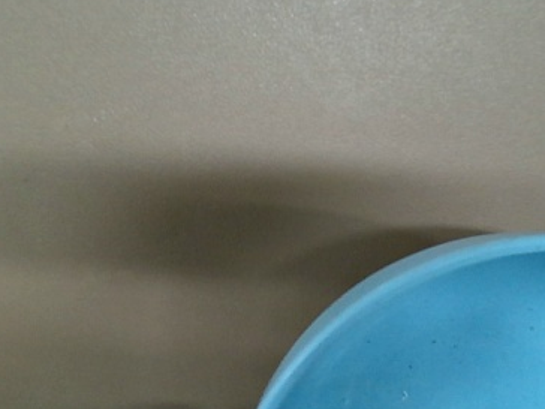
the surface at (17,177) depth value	16.6cm
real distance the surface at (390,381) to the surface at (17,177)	12.1cm
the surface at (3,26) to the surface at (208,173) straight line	6.6cm
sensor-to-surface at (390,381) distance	16.3cm
